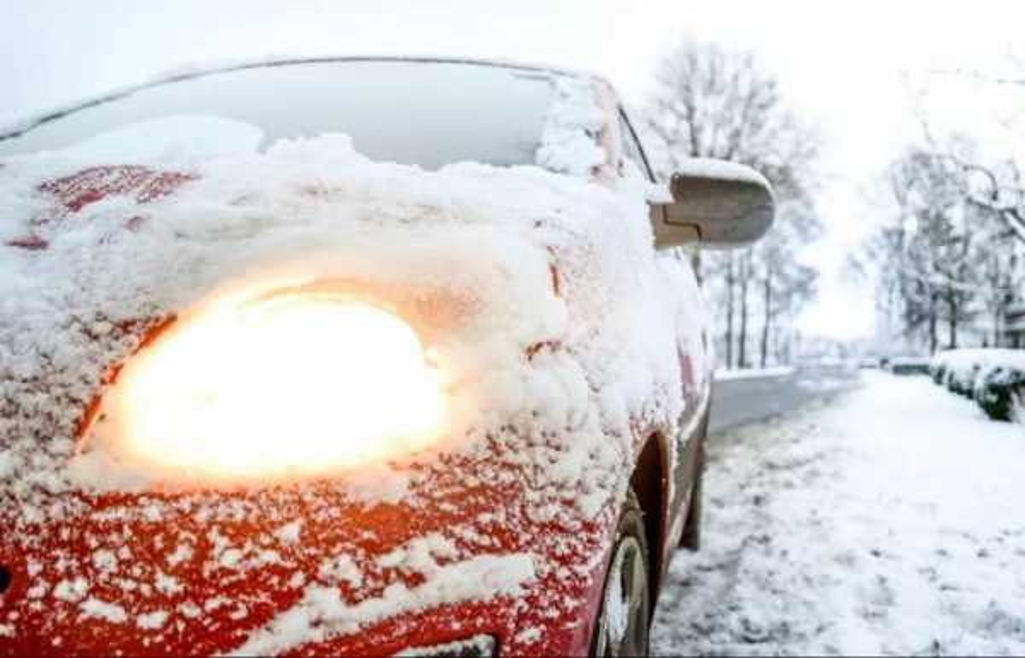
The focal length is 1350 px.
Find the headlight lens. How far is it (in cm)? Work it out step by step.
Pixel: (275, 390)
Edge pixels: (105, 407), (436, 376)
Span in pixels = √((436 - 105)² + (407 - 376)²) = 332 px
Actual span ≈ 38.0 cm
Distance = focal length × actual span / span in pixels = 1350 × 38.0 / 332 = 154.5 cm
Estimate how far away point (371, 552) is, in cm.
146.5
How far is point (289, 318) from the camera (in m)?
1.59
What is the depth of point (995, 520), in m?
2.15
